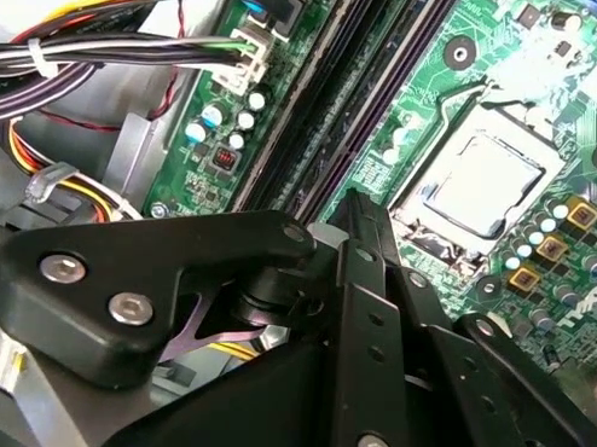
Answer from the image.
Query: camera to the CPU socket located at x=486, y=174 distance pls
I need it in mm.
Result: 194 mm
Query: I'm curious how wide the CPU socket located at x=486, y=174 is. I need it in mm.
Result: 56 mm
